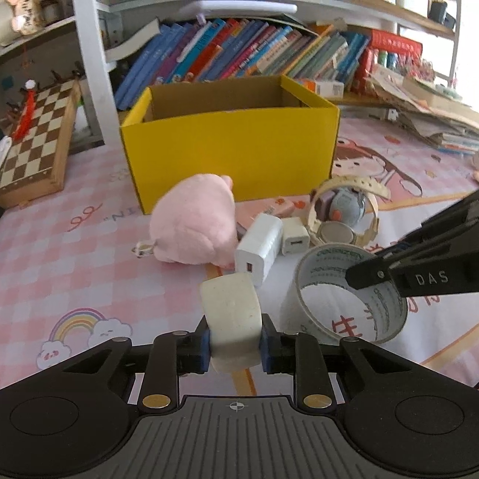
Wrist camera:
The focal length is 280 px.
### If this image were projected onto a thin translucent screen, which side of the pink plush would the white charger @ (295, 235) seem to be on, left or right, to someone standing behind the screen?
Left.

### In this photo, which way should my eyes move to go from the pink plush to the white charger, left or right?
Right.

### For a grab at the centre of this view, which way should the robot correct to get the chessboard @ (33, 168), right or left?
Left.

